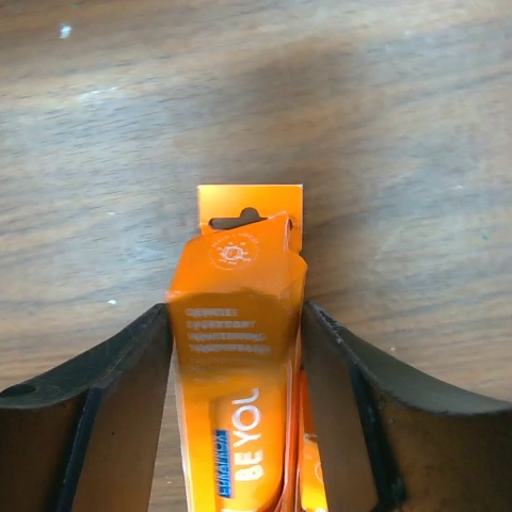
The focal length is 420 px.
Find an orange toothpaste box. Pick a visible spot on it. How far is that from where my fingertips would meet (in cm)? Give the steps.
Where the fingertips would meet: pixel (235, 313), depth ≈ 14.9 cm
Orange toothpaste box: pixel (235, 296), depth ≈ 11.9 cm
Ahead = object depth − fingertip depth = 11.9 − 14.9 = -3.0 cm
Right of the fingertips ≈ 0.0 cm
Down from the fingertips ≈ -0.8 cm
Distance = √(ahead² + right² + down²) = √((-3.0)² + 0.0² + (-0.8)²) = 3.1 cm
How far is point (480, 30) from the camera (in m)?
0.12
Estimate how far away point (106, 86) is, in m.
0.14
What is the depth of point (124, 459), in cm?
9.0
